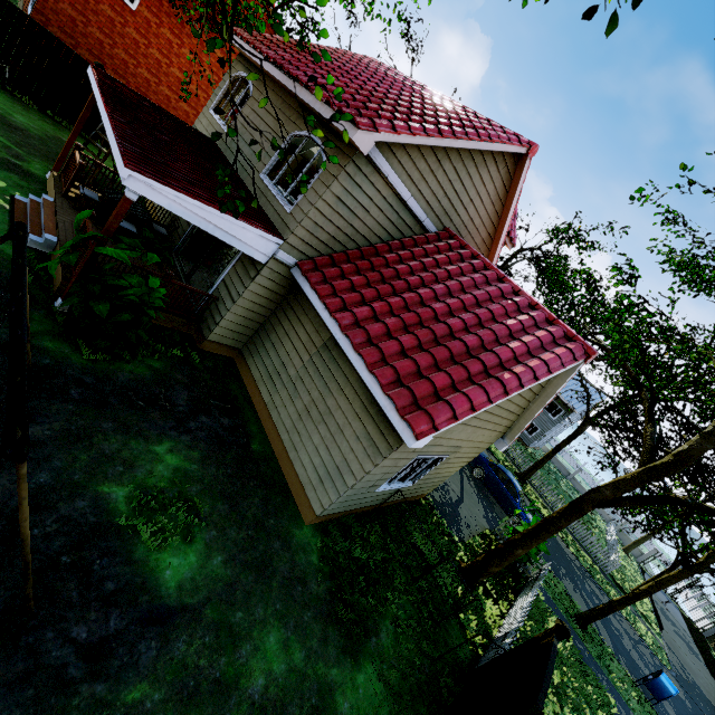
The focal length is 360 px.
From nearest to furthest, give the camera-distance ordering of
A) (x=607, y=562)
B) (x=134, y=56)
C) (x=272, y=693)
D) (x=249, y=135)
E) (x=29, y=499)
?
1. (x=29, y=499)
2. (x=272, y=693)
3. (x=249, y=135)
4. (x=134, y=56)
5. (x=607, y=562)

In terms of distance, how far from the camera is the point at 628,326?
738cm

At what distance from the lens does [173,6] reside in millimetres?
15133

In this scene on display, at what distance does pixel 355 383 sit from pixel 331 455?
5.21 ft

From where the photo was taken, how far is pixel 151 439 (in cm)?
632

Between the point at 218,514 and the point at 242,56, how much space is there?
13.5 meters

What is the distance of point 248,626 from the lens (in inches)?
204

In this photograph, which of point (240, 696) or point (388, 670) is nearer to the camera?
point (240, 696)

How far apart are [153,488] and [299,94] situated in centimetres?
881

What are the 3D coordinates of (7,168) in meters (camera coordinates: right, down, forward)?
(-8.72, -4.71, 8.90)

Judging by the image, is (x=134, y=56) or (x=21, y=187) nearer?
(x=21, y=187)

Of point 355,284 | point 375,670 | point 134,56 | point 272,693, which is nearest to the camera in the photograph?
point 272,693

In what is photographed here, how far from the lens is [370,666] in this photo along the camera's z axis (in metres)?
6.13

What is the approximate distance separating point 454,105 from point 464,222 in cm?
326

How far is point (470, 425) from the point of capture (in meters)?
8.34

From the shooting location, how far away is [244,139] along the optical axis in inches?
404

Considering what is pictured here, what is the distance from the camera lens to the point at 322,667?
5473 millimetres

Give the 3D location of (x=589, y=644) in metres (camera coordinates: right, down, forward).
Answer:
(8.96, 11.07, 13.81)

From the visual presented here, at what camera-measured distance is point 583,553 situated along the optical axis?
23.8 m

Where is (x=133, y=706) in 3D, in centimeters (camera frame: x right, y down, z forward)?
(-235, 367, 376)

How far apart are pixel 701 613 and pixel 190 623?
5782 cm

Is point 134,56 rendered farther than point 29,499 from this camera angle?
Yes

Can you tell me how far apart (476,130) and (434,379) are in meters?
6.30
